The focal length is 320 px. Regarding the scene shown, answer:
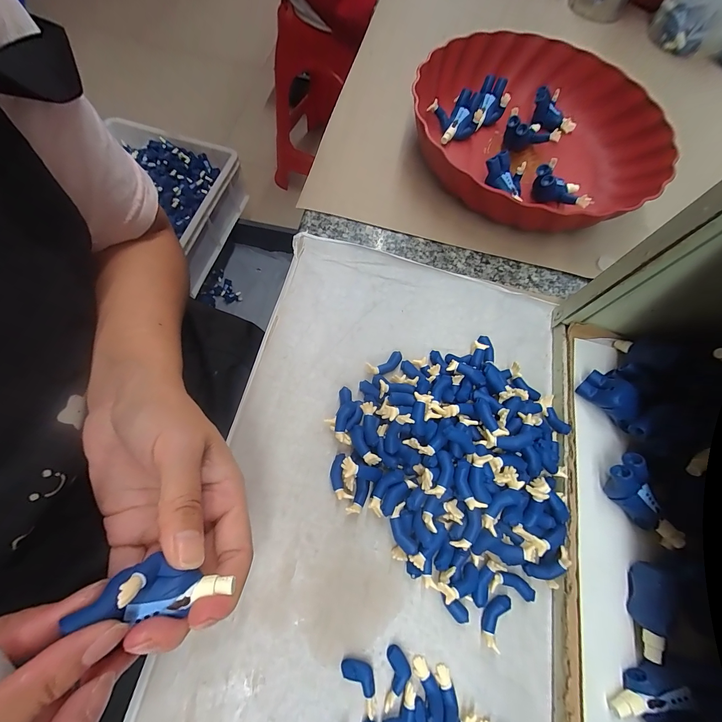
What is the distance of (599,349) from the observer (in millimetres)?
250

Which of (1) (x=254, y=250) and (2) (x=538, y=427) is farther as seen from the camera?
(1) (x=254, y=250)

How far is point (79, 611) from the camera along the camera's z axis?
11.8cm

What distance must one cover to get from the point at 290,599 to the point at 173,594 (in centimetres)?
8.4

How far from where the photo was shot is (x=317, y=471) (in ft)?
0.715

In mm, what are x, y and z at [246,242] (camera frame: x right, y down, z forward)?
(-393, -407, 1098)

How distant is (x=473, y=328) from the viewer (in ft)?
0.869

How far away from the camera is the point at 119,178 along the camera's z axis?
8.83 inches

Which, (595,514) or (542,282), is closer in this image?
(595,514)

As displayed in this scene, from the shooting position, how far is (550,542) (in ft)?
0.642

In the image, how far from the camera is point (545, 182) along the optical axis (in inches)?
11.67

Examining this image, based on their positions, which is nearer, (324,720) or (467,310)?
(324,720)

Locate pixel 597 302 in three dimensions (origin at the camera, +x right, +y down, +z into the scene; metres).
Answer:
(0.170, -0.042, 0.230)

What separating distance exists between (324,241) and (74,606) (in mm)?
266

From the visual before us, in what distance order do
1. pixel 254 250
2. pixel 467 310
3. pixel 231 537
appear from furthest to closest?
pixel 254 250 → pixel 467 310 → pixel 231 537

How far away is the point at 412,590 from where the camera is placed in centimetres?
19.9

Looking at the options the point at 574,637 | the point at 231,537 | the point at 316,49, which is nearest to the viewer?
the point at 231,537

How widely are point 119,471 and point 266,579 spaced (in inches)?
4.16

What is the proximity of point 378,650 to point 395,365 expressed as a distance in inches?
6.97

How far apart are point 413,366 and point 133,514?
19.1cm

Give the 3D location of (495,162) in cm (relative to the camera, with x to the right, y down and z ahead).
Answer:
(12.2, -18.1, 29.1)

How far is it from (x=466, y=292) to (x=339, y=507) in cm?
19.6

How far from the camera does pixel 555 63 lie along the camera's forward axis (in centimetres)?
34.8
